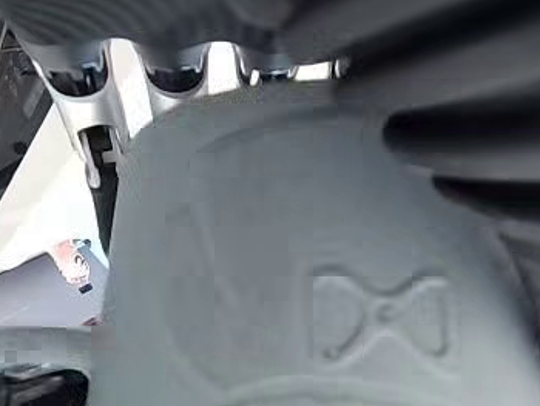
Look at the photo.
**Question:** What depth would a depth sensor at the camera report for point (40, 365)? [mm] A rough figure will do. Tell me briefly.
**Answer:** Approximately 86 mm.

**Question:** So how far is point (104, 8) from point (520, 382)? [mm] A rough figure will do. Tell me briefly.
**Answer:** roughly 85 mm

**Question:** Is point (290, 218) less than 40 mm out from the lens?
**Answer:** no

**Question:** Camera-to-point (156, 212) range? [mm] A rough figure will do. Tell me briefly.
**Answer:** About 81 mm.

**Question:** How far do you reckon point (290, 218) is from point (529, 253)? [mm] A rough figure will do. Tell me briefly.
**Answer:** It's about 34 mm.

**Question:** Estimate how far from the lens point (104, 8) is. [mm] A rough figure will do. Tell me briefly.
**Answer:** Roughly 74 mm.

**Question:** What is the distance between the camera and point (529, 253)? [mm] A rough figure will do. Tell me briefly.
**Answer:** I'd estimate 63 mm.

